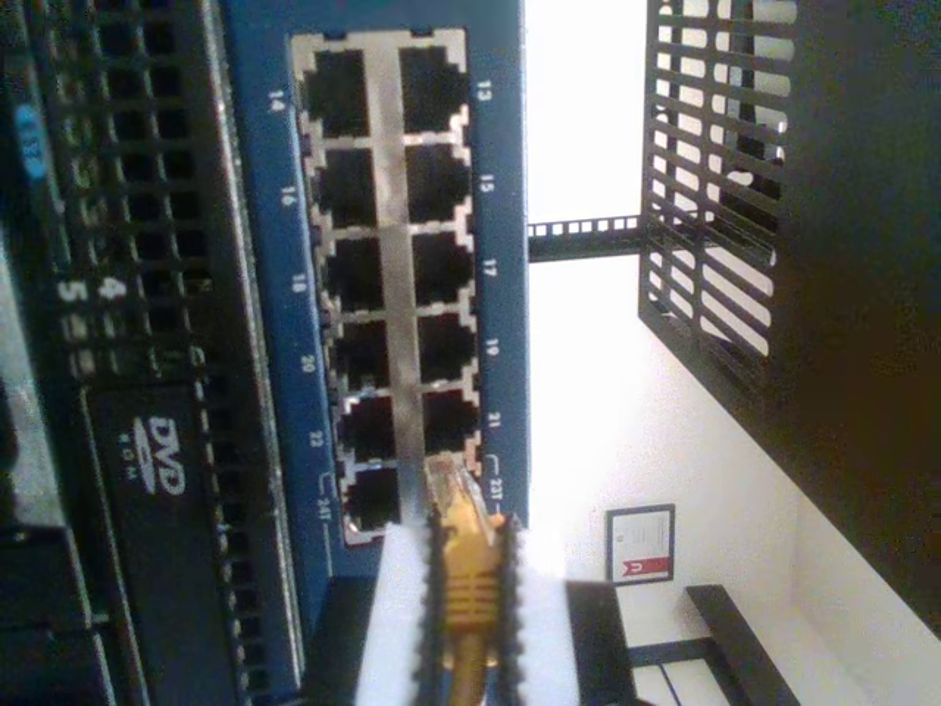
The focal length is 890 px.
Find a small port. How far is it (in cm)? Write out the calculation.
Pixel: (446, 344)
Edge pixels: (445, 315), (448, 378)
Apparent size = √((448 - 445)² + (378 - 315)²) = 63 px
True size ≈ 1.1 cm
Distance = focal length · true size / apparent size = 890 · 1.1 / 63 = 15.5 cm
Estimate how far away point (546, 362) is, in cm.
332.4
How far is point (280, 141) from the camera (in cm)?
13.7
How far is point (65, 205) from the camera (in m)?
0.124
